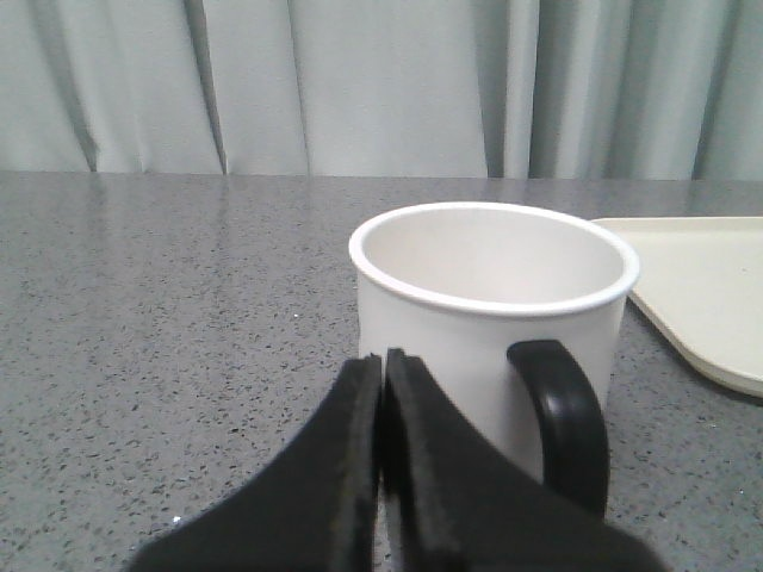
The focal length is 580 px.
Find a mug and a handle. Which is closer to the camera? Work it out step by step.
Mug: at (465, 283), depth: about 24.2 cm
Handle: at (570, 420), depth: about 13.5 cm
Comparison: 13.5 < 24.2
Answer: handle
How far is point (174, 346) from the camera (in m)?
0.296
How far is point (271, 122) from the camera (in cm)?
59.2
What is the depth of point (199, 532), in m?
0.060
